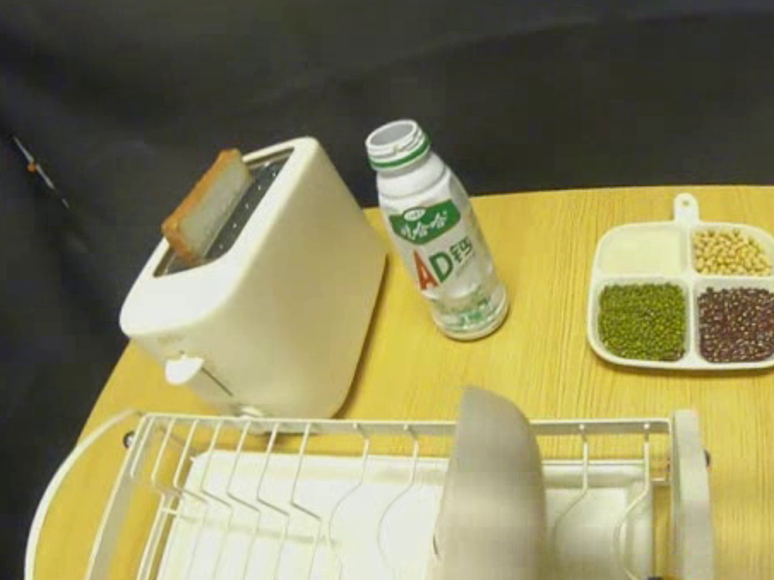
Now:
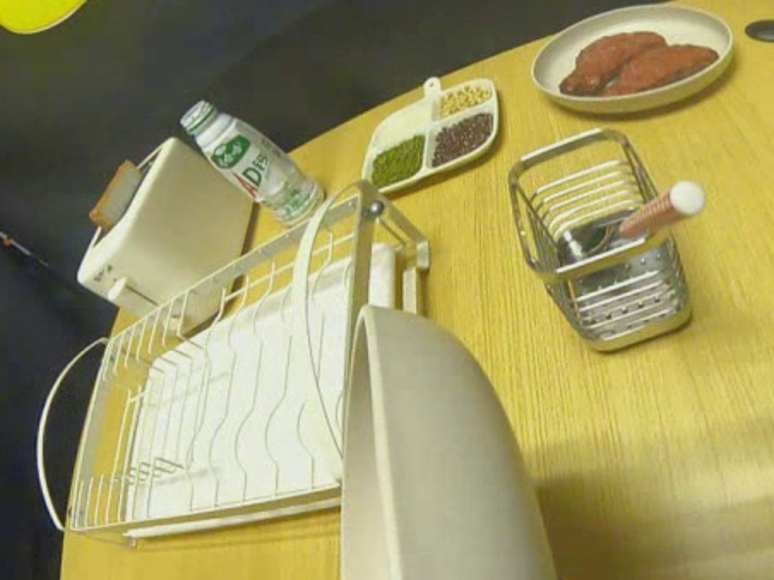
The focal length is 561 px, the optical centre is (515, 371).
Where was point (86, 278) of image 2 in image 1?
[145, 324]
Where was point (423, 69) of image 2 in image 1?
[665, 162]
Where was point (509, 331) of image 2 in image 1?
out of view
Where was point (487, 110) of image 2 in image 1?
out of view
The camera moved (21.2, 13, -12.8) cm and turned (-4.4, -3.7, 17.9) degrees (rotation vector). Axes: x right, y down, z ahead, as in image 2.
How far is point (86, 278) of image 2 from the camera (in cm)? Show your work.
Match in image 1: (145, 324)
Lens distortion: too large to triangulate
Depth by eye: about 44.3 cm
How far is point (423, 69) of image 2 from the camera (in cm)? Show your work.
Match in image 1: (665, 162)
Lens distortion: too large to triangulate
Depth by eye: about 63.5 cm
